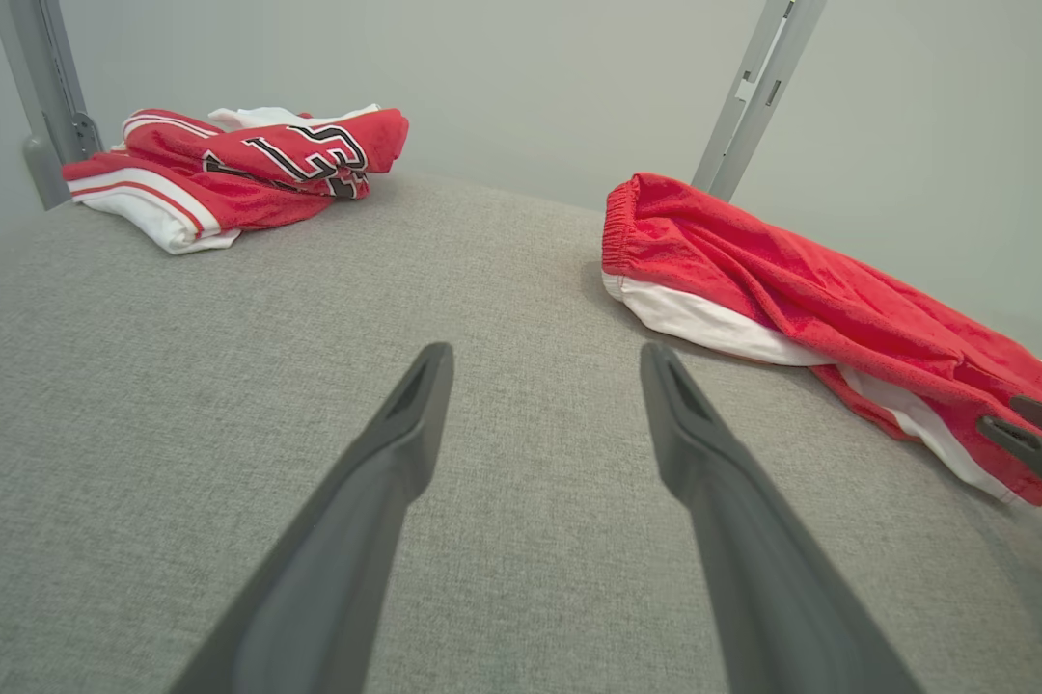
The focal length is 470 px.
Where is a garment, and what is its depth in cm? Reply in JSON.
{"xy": [733, 285], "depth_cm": 29.7}
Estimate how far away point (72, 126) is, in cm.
67.8
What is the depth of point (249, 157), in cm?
30.0
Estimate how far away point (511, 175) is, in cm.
75.7
